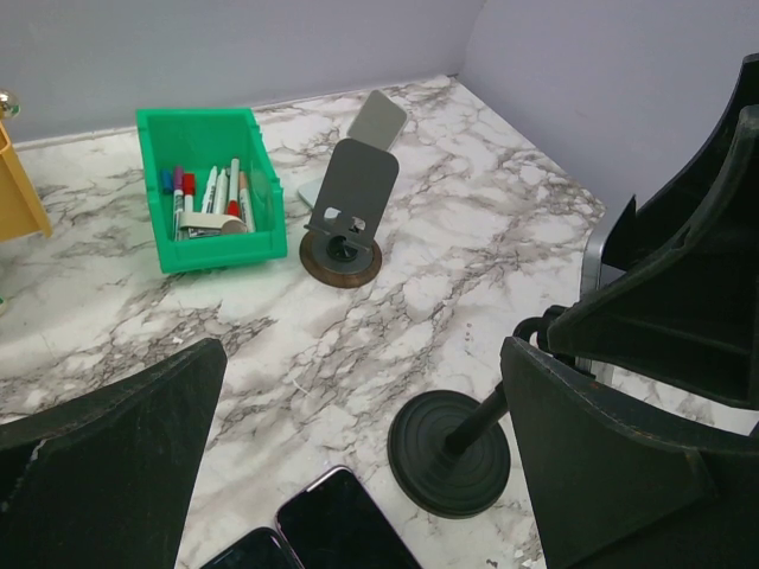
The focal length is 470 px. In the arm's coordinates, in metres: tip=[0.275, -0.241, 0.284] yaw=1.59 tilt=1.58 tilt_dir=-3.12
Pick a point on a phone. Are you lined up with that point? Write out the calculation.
Phone: at (333, 526)
Where the gripper would land if lowered vertically: (291, 537)
Offset right in the picture ≈ 0.031 m
Offset up in the picture ≈ 0.009 m
Picture right, in the arm's axes = (cos(yaw), sin(yaw)) = (cos(1.59), sin(1.59)) = (-0.019, 1.000)
Picture up, in the arm's axes = (-sin(yaw), cos(yaw)) = (-1.000, -0.019)
Move = offset right × picture right + offset up × picture up = 0.031 × (-0.019, 1.000) + 0.009 × (-1.000, -0.019) = (-0.010, 0.031) m
Target = tip + move = (0.275, -0.241) + (-0.010, 0.031) = (0.265, -0.210) m
Distance to move = √((-0.010)² + 0.031²) = 0.033 m
Lined up (within 0.02 m)? 0.033 ≥ 0.02, so no
